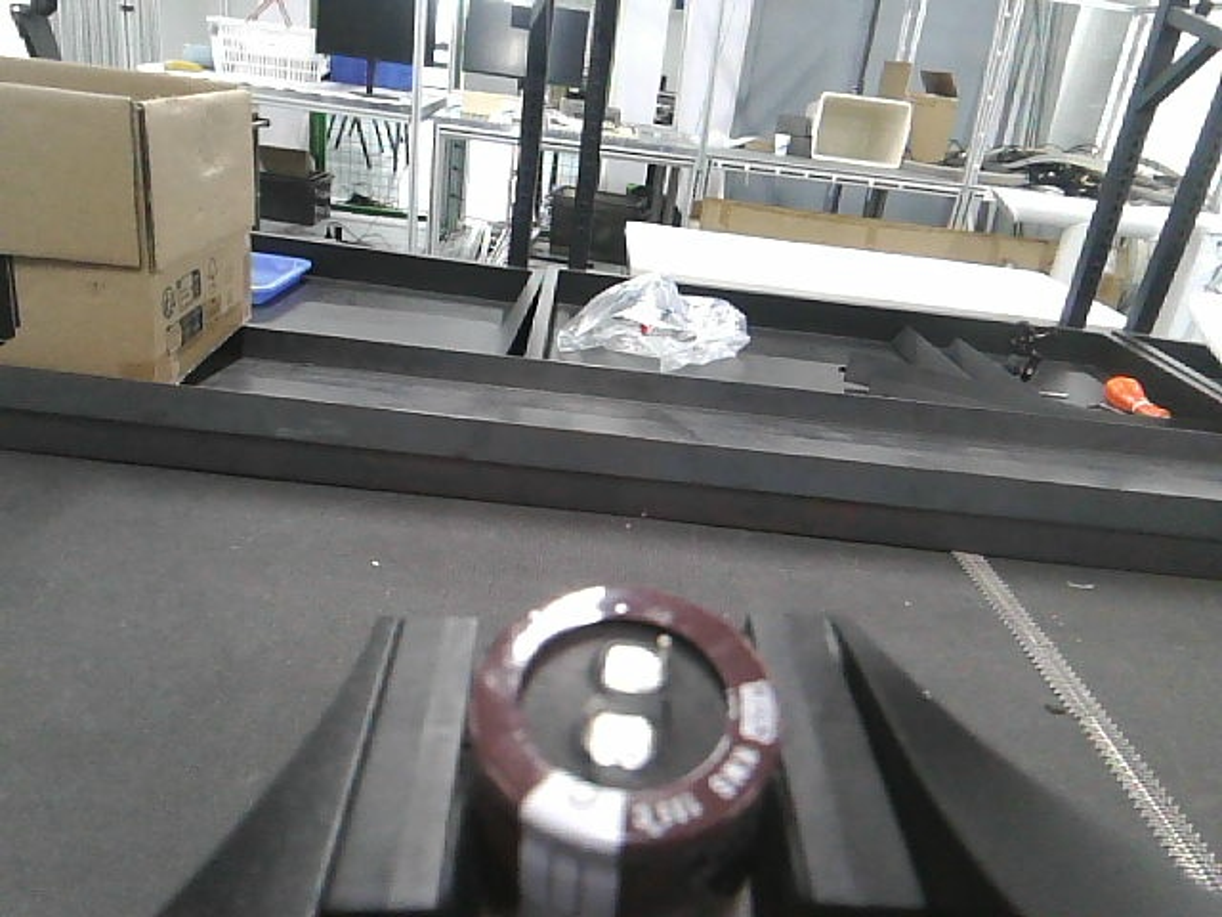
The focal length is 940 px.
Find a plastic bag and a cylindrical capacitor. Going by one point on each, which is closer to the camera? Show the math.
Plastic bag: at (642, 316), depth ≈ 153.4 cm
Cylindrical capacitor: at (625, 721), depth ≈ 9.0 cm
Depths: 9.0 < 153.4
Closer to the camera: cylindrical capacitor
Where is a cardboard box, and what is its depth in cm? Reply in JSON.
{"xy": [739, 218], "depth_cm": 333.0}
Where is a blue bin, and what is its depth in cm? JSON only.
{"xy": [273, 272], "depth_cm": 164.6}
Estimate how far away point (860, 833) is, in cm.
8.3
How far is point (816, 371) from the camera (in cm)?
157.7
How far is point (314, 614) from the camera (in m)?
0.64
